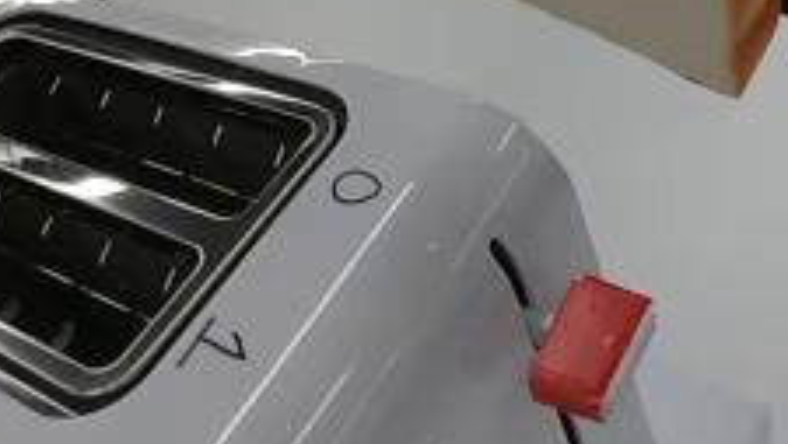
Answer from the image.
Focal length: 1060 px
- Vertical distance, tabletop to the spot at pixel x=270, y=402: 23.3 centimeters
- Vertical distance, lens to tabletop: 41.9 centimeters
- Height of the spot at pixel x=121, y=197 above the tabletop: 23.5 centimeters
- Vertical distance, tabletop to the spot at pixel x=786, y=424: 0.0 centimeters
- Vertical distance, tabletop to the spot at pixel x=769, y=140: 0.0 centimeters
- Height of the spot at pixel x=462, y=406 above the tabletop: 19.9 centimeters
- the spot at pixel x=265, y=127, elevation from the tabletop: 22.6 centimeters
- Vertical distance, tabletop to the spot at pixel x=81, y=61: 23.0 centimeters
